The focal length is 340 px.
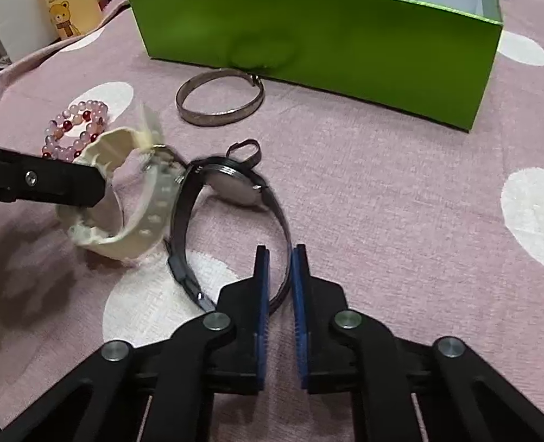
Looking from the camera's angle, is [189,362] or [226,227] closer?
[189,362]

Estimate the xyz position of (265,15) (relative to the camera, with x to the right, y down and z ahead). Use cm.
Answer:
(-0.5, -12.5, 17.6)

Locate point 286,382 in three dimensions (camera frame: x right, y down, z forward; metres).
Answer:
(0.005, 0.063, 0.119)

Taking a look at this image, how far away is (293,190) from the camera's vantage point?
168 mm

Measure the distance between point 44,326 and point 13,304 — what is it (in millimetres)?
32

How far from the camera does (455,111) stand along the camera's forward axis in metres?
0.17

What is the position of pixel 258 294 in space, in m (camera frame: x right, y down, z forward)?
(-0.004, 0.022, 0.098)

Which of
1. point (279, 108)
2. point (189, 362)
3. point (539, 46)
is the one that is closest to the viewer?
point (189, 362)

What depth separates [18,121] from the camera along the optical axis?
247mm

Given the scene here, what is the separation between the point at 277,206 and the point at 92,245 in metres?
0.09

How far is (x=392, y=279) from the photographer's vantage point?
13.6 centimetres

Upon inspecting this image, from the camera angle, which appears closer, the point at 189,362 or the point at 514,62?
the point at 189,362

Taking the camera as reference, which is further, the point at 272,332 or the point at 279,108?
the point at 279,108

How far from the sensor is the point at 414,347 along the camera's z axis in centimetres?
7.7

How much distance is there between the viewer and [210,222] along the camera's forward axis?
0.16m

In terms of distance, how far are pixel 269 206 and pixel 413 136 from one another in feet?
0.32

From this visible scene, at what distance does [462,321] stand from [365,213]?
0.07 meters

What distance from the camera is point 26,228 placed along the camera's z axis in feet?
0.57

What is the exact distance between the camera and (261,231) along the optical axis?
15.7 centimetres

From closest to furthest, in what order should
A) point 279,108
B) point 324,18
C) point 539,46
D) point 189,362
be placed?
point 189,362 < point 324,18 < point 279,108 < point 539,46

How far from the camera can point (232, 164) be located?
147mm

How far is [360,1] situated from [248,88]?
10.2 centimetres

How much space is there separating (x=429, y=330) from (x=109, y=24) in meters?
0.46
